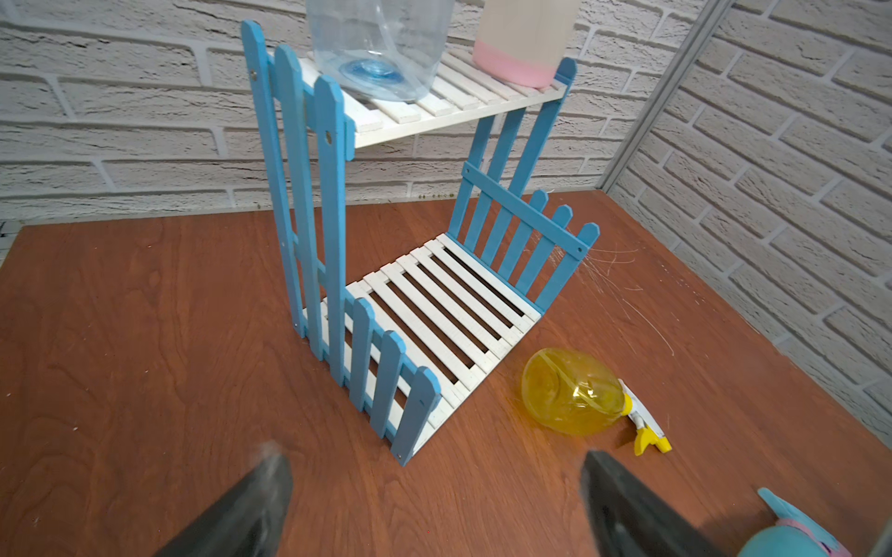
measured depth of the translucent yellow bottle: 33.1 cm
width (the translucent yellow bottle): 11.5 cm
Distance (the shelf rack at x=435, y=316, the translucent yellow bottle at x=574, y=399): 19.7 cm
